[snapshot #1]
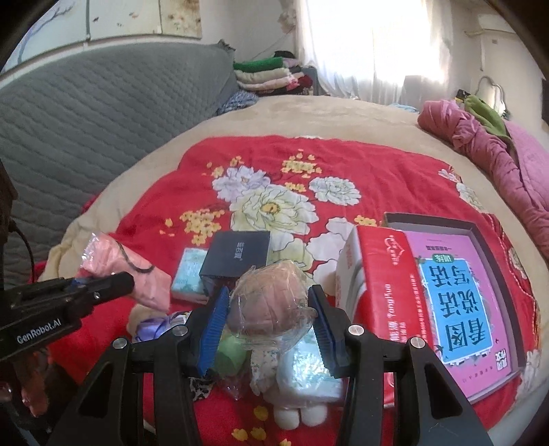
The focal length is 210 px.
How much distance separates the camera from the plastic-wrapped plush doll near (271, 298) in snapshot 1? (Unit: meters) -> Approximately 0.104 m.
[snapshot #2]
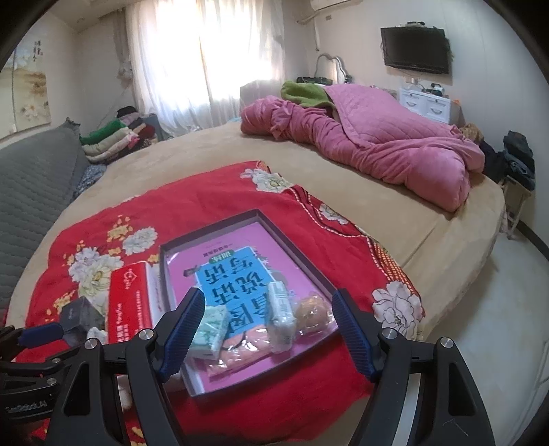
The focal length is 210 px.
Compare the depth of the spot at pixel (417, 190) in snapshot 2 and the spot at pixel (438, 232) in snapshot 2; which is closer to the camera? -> The spot at pixel (438, 232) in snapshot 2.
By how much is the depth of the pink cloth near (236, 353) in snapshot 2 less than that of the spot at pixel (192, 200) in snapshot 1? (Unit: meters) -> 0.204 m.
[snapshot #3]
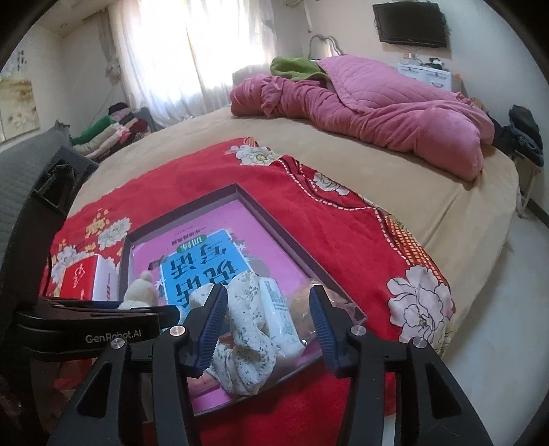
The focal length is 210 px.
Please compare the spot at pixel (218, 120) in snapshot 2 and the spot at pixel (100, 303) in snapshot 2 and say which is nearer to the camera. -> The spot at pixel (100, 303) in snapshot 2.
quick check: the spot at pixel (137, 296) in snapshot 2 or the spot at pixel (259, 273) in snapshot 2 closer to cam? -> The spot at pixel (137, 296) in snapshot 2.
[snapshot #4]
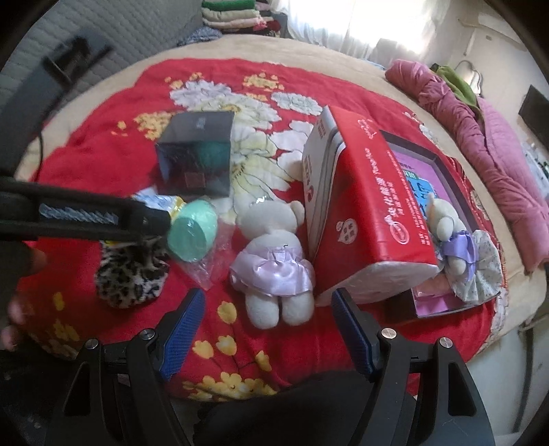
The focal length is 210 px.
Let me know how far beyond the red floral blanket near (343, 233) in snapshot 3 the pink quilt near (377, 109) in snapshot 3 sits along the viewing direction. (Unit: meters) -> Approximately 0.170 m.
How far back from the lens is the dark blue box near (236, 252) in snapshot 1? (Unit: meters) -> Approximately 0.237 m.
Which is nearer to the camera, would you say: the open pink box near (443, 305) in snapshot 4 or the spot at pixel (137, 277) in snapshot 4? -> The spot at pixel (137, 277) in snapshot 4.
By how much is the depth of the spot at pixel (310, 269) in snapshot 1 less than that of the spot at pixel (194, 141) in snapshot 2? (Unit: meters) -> 0.976 m.
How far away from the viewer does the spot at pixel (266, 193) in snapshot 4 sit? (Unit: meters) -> Approximately 0.222 m.
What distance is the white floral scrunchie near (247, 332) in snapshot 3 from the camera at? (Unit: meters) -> Approximately 0.122 m.
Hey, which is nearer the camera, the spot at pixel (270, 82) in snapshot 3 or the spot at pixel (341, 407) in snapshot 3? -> The spot at pixel (341, 407) in snapshot 3.
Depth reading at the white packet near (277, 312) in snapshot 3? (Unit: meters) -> Approximately 0.153 m.
